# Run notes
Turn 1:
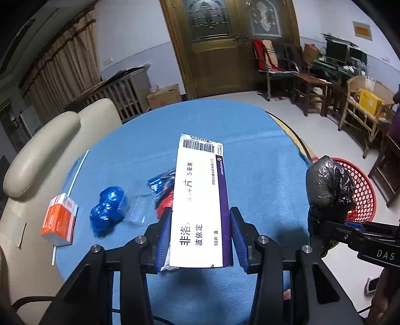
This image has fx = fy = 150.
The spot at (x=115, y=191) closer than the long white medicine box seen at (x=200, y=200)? no
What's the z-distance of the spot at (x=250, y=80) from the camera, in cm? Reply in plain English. It's roughly 227.6 cm from the lens.
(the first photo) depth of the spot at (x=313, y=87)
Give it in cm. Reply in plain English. That's 121.8 cm.
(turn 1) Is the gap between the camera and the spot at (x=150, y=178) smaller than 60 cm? yes
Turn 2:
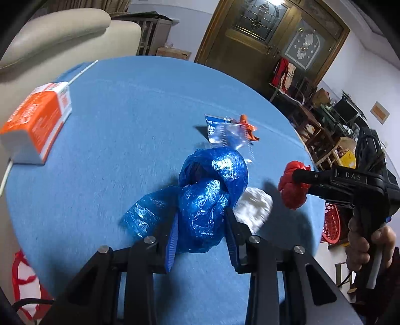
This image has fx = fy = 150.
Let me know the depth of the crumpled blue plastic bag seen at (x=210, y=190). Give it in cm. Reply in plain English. It's roughly 11.4 cm from the lens.
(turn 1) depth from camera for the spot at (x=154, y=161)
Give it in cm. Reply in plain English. 43.3 cm from the camera.
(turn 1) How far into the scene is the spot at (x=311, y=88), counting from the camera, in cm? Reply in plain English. I'd say 149.9 cm.
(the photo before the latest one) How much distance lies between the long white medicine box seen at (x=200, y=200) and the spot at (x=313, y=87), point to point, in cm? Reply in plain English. Best guess: 199.8 cm.
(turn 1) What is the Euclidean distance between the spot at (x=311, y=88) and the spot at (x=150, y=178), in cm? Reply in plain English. The distance is about 236.7 cm.
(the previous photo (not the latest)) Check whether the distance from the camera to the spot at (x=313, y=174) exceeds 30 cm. no
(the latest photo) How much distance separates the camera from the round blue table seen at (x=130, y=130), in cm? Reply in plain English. 22.7 cm.
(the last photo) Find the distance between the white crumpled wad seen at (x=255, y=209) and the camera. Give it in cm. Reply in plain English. That's 18.2 cm.
